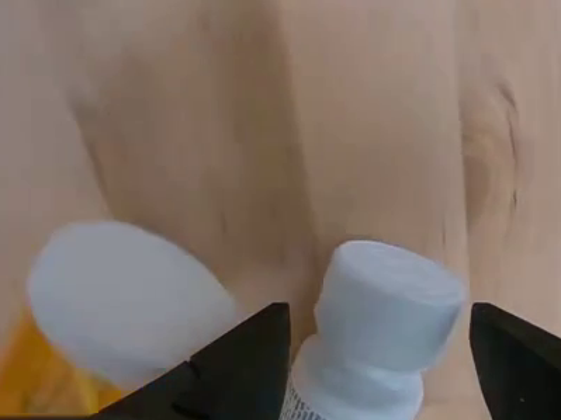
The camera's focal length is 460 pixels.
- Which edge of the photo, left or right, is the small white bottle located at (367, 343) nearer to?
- Right.
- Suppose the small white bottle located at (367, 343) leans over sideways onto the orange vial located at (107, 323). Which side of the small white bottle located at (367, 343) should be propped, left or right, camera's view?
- Left.
